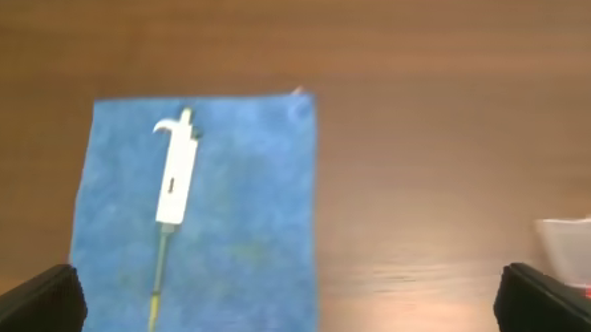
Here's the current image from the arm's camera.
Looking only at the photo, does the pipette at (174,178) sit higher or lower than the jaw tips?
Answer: Higher
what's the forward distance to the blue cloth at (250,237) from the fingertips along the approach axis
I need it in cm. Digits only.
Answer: 33.0
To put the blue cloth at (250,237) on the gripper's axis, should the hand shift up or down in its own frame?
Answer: down
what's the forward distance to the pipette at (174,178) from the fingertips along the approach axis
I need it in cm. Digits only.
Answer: 36.3
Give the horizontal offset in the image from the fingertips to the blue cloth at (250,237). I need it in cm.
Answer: 5.6 to the left
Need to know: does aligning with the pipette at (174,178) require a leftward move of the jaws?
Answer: Yes
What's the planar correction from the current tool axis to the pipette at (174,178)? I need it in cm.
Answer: 15.0 to the left, 21.0 down
